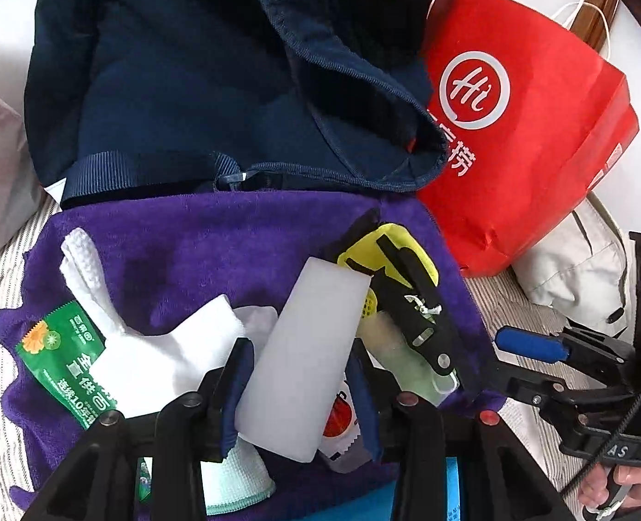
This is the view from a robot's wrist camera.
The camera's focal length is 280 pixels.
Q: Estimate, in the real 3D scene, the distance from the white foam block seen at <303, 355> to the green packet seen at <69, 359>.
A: 0.131m
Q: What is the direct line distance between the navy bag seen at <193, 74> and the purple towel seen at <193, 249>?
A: 0.148m
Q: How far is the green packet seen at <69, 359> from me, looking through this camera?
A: 0.101m
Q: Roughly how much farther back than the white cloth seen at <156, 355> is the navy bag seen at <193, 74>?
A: 0.075m
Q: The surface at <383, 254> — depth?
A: 0.226m
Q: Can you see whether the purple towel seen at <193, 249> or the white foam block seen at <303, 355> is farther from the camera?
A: the purple towel
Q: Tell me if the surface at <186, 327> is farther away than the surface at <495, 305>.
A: nope
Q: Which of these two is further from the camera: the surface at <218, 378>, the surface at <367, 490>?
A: the surface at <367, 490>
